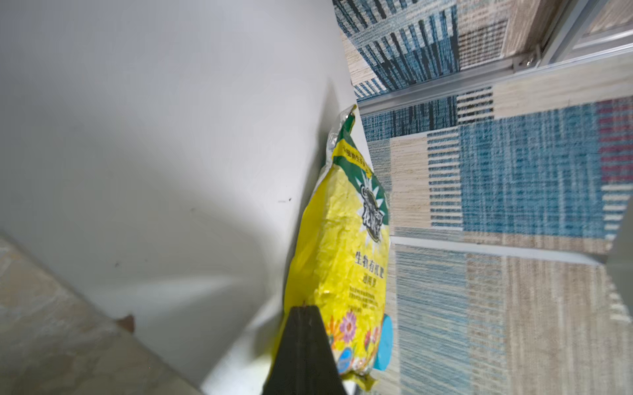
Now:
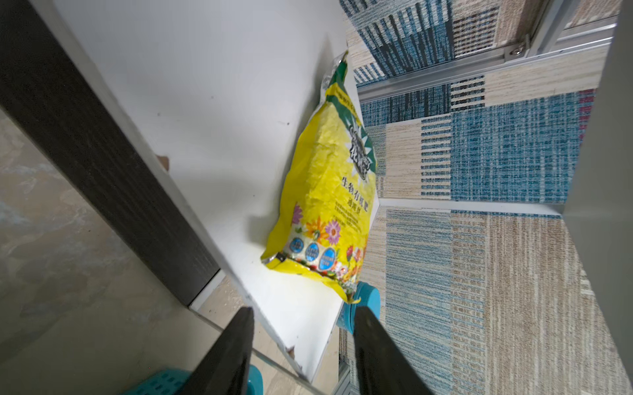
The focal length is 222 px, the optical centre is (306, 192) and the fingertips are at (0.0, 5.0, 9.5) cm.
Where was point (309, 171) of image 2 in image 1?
[317, 257]
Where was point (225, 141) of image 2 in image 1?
[213, 254]
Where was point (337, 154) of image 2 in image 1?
[349, 228]
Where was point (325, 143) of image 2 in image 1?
[335, 217]
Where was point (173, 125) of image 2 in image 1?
[140, 267]
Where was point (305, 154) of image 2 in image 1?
[312, 235]
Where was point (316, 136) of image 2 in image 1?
[324, 210]
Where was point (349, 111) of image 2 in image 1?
[359, 168]
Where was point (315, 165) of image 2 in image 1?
[324, 249]
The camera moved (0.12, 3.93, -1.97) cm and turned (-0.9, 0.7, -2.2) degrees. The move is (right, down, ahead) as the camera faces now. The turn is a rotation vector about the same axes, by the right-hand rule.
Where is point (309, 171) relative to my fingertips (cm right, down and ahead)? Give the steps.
Same point in image 1: (317, 257)
Lens distortion: small
Without the rotation = (317, 257) rotated by (0.9, -0.7, 2.2) degrees = (312, 254)
Shift in y = 254 - 171 = 83 px
Pixels from centre = 254 - 192 = 62 px
Depth = (focal length × move down - pixels from centre × move ahead) / shift = (222 × 3.93 - 62 × (-1.97)) / 83 = (872.46 - (-122.14)) / 83 = 994.6 / 83 = 12.0 cm
Right of the camera = (x - centre x) × depth / focal length = (309 - 306) × 12.0 / 222 = 0.2 cm
Down from the camera = (y - centre y) × depth / focal length = (171 - 192) × 12.0 / 222 = -1.1 cm
From the fingertips = (right, down, depth) - fingertips = (0.2, -1.1, 12.0) - (0.0, 5.0, 9.5) = (0.2, -6.1, 2.5) cm
Between the fingers? no
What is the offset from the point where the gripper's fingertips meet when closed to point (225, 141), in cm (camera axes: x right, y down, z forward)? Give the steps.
Same point in image 1: (213, 254)
Lens distortion: small
Without the rotation = (213, 254) rotated by (0.9, -0.7, 2.2) degrees = (208, 247)
Shift in y = 247 - 141 = 106 px
Pixels from centre = 247 - 192 = 55 px
Depth = (focal length × move down - pixels from centre × move ahead) / shift = (222 × 3.93 - 55 × (-1.97)) / 106 = (872.46 - (-108.35)) / 106 = 980.81 / 106 = 9.3 cm
Right of the camera = (x - centre x) × depth / focal length = (225 - 306) × 9.3 / 222 = -3.4 cm
Down from the camera = (y - centre y) × depth / focal length = (141 - 192) × 9.3 / 222 = -2.1 cm
From the fingertips = (right, down, depth) - fingertips = (-3.4, -2.1, 9.3) - (0.0, 5.0, 9.5) = (-3.4, -7.1, -0.2) cm
Between the fingers? no
